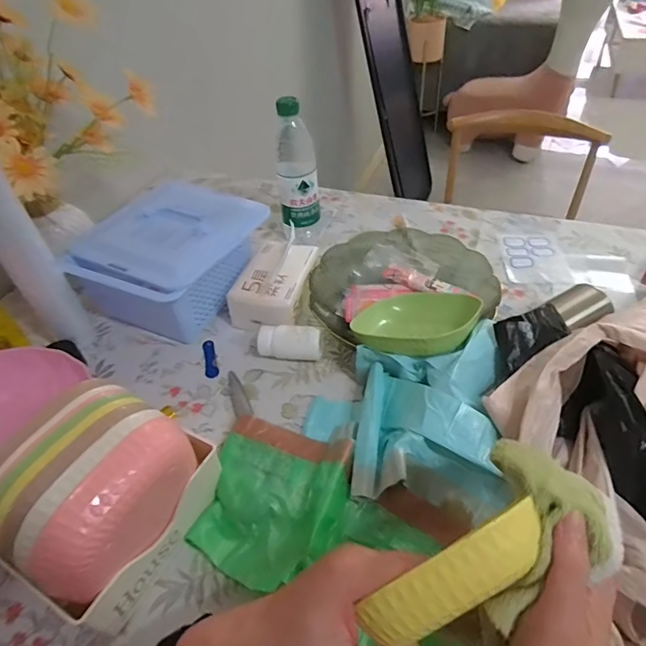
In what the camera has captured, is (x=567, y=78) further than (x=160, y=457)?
Yes

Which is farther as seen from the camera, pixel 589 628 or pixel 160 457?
pixel 160 457

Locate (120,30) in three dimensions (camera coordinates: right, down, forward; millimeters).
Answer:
(-389, -563, 860)

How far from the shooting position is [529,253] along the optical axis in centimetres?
69.7

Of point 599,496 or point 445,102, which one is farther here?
point 445,102

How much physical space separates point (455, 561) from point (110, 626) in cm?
29.7

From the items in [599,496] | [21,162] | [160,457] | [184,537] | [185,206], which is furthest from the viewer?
[185,206]

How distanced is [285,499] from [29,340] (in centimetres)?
44.5

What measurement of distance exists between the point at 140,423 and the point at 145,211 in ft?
1.23

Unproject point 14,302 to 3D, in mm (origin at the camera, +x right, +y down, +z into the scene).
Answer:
(-512, -36, 769)

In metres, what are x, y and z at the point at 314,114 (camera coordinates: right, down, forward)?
(-0.033, -0.830, 1.776)

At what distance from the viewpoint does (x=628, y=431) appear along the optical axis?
37.4 centimetres

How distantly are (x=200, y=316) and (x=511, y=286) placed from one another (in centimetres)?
43.8

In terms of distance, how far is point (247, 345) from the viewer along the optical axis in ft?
2.00

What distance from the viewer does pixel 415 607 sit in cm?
25.5

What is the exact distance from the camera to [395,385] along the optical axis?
508mm

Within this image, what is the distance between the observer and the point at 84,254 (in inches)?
23.50

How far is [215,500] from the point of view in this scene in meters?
0.46

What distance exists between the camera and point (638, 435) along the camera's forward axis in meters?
0.37

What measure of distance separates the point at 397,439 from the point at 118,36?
3.060 ft

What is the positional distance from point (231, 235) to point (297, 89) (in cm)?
122.3

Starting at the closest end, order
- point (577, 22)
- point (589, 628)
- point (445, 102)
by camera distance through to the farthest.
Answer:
point (589, 628), point (577, 22), point (445, 102)

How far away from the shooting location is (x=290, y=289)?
586 mm
